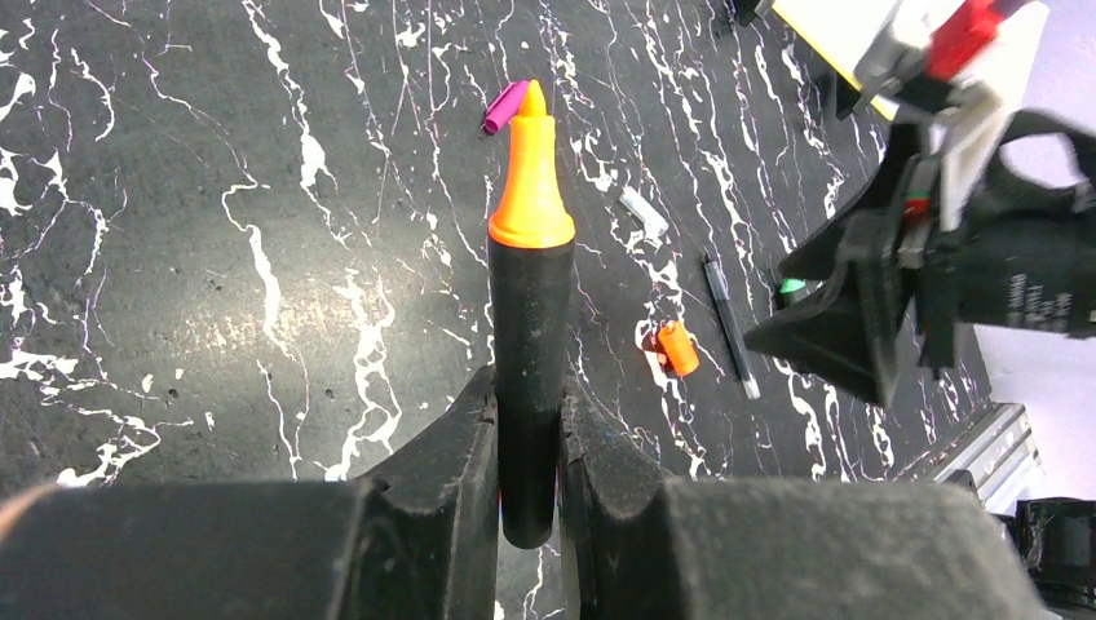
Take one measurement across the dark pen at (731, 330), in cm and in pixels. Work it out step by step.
True size ≈ 11.6 cm
Edges: (708, 254), (753, 398)
Size in pixels = √((753 − 708)² + (398 − 254)²) = 151 px
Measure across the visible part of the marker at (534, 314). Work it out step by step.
True size ≈ 1.4 cm
Edges: (494, 314), (565, 314)
Size in pixels = 565 − 494 = 71 px
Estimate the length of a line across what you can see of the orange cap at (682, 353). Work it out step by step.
True size ≈ 3.6 cm
Edges: (667, 325), (691, 370)
Size in pixels = √((691 − 667)² + (370 − 325)²) = 51 px
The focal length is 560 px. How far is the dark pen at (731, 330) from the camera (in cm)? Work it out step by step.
Depth = focal length × true size / size in pixels = 560 × 11.6 / 151 = 43.0 cm
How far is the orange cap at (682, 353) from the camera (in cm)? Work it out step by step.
Depth = focal length × true size / size in pixels = 560 × 3.6 / 51 = 39.5 cm
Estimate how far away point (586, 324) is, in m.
0.358
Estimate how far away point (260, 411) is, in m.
0.251
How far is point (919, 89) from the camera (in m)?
0.189
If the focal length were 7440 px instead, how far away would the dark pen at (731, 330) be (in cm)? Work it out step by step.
Depth = focal length × true size / size in pixels = 7440 × 11.6 / 151 = 571.5 cm
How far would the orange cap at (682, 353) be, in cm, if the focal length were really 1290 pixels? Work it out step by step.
Depth = focal length × true size / size in pixels = 1290 × 3.6 / 51 = 91.1 cm
